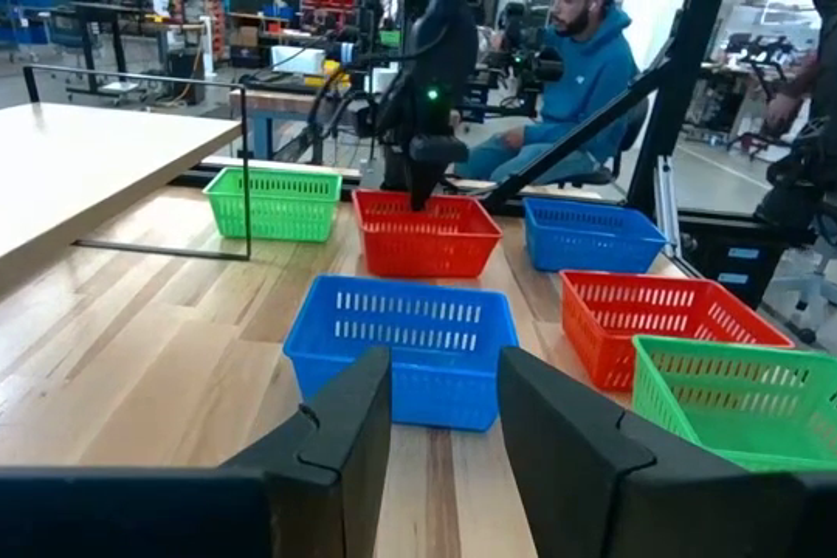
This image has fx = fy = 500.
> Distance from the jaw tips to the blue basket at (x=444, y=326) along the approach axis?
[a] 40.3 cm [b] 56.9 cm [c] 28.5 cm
[c] 28.5 cm
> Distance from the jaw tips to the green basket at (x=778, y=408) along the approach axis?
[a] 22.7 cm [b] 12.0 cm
[a] 22.7 cm
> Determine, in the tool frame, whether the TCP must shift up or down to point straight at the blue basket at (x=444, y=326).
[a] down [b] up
[a] down
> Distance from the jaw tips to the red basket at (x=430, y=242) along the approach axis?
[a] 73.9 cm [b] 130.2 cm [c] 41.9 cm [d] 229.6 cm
[c] 41.9 cm
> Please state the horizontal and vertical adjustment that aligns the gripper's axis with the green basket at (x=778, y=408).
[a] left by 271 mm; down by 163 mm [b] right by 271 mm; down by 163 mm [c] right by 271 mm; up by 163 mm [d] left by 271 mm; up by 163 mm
[b] right by 271 mm; down by 163 mm
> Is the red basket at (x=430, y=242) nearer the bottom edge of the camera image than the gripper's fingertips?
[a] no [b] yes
[a] no
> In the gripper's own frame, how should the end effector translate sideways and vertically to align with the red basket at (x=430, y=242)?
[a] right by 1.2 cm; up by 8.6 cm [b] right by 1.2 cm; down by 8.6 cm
[b] right by 1.2 cm; down by 8.6 cm
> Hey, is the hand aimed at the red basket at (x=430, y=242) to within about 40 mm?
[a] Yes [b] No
[b] No
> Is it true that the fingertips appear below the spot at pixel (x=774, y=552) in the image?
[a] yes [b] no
[b] no
